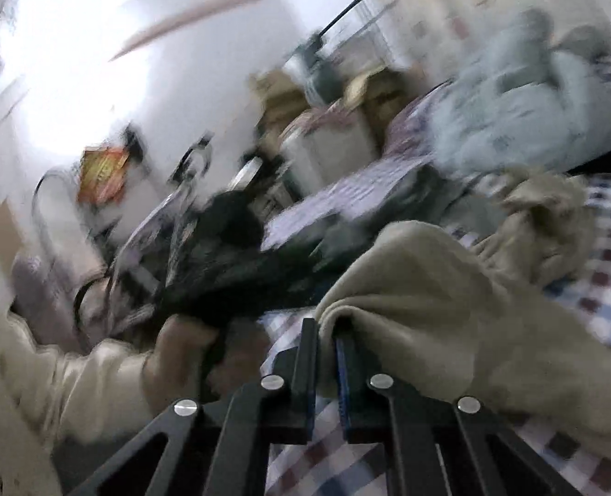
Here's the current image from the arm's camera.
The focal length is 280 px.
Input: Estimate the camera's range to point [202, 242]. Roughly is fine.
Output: 22 centimetres
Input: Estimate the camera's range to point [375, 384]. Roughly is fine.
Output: 7 centimetres
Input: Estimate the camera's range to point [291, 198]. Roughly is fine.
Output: 188 centimetres
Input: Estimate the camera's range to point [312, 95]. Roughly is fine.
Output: 152 centimetres
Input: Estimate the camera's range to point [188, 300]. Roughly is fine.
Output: 19 centimetres
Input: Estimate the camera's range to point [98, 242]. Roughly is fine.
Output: 143 centimetres
